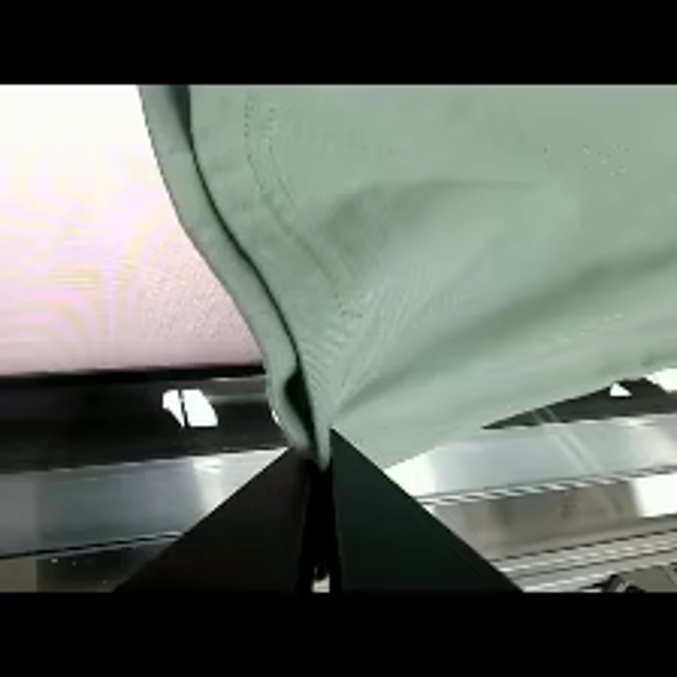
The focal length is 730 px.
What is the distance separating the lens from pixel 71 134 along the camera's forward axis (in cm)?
18.9

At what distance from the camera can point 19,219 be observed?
7.87 inches

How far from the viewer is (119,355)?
23.7cm

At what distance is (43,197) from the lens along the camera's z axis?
198mm

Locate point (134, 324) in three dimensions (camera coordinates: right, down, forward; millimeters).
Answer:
(-57, -8, 231)

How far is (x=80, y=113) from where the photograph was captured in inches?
7.34

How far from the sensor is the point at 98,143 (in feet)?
0.631

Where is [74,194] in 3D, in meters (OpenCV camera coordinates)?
(-0.066, -0.043, 0.200)

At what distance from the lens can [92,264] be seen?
214 mm

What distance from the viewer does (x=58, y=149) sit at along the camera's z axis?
7.51 inches

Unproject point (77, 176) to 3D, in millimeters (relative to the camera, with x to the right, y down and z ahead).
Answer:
(-64, -47, 197)

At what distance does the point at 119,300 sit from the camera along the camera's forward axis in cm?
22.4
